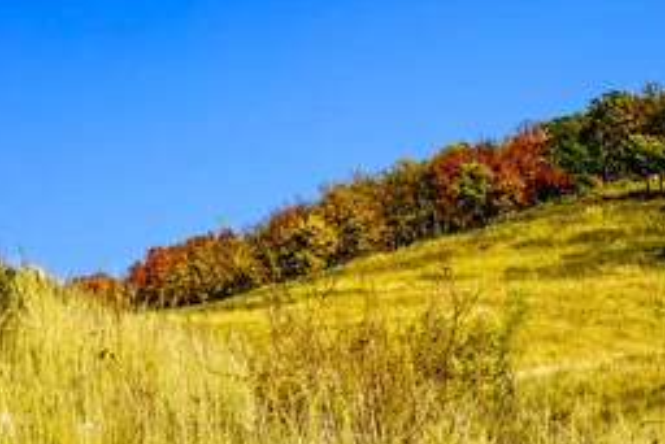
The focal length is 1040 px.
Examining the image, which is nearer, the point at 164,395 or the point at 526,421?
the point at 164,395

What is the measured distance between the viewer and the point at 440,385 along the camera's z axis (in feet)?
21.4

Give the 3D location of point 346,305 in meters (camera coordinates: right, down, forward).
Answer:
(0.10, 0.59, 7.37)

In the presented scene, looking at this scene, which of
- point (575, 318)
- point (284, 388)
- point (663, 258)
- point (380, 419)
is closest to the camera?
point (380, 419)

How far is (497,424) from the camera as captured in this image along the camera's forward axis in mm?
7086

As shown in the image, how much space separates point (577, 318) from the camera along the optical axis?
4978 cm

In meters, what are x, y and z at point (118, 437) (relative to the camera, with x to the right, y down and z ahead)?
(-0.95, 0.97, 4.65)

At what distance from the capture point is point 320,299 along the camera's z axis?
648cm

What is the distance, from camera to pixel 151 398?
644 cm

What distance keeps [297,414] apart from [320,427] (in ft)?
1.26

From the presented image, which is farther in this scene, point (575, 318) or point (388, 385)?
point (575, 318)

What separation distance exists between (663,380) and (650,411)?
436cm

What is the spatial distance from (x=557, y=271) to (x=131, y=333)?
201 ft

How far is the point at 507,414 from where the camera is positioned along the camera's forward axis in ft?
25.0

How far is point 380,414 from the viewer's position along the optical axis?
5752 millimetres

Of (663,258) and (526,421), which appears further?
(663,258)

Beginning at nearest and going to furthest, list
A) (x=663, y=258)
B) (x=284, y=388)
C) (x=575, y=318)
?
(x=284, y=388), (x=575, y=318), (x=663, y=258)

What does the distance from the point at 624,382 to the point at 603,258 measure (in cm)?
3999

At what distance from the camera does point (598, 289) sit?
57.5 metres

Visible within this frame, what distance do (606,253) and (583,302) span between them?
56.5 ft

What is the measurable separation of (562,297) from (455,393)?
49031 mm

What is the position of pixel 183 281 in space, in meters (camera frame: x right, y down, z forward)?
(-1.42, 0.58, 10.08)

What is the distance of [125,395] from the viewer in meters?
5.33
